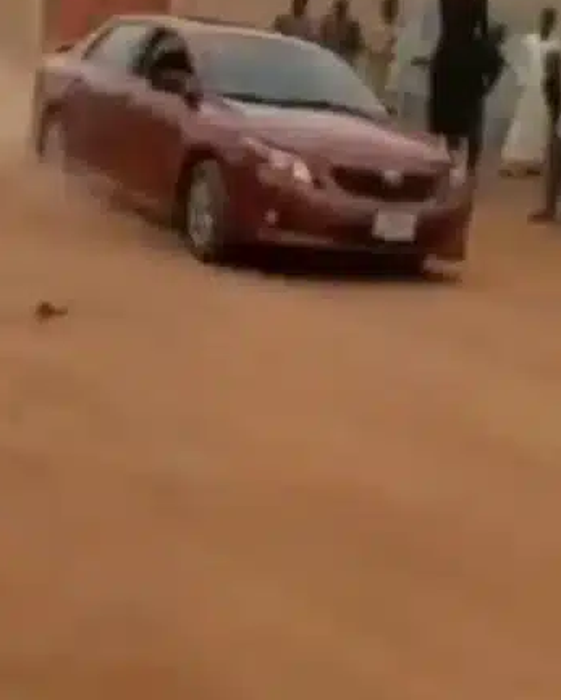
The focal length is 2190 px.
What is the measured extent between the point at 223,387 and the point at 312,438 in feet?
3.10

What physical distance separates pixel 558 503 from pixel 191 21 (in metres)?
7.65

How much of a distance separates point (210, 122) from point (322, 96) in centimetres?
96

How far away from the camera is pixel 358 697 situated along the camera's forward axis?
5.73 m

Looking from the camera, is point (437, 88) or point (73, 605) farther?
point (437, 88)

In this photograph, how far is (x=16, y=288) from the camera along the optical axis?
38.7 feet

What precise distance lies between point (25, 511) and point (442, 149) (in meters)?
6.69

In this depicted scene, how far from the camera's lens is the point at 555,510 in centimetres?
787

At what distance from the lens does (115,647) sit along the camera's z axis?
5.96m

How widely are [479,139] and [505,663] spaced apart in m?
11.9

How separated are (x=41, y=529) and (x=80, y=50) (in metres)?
9.32

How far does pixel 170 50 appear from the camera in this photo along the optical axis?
47.0ft

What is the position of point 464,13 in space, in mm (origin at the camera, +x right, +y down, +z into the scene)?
(1400, -2554, 16672)

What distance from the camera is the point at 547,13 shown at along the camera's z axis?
19051 mm

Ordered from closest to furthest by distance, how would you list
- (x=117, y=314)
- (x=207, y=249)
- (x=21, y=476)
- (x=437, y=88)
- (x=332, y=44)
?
(x=21, y=476) → (x=117, y=314) → (x=207, y=249) → (x=437, y=88) → (x=332, y=44)

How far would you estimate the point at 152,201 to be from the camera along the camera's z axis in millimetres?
14011

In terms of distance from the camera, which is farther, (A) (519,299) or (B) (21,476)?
(A) (519,299)

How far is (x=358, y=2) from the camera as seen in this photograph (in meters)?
23.0

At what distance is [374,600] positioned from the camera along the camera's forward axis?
6.60 meters

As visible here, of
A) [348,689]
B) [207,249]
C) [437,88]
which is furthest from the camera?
[437,88]

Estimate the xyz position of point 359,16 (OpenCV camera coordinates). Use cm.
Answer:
(82, -346, 2278)

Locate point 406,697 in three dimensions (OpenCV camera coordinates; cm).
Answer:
(33, 92, 576)
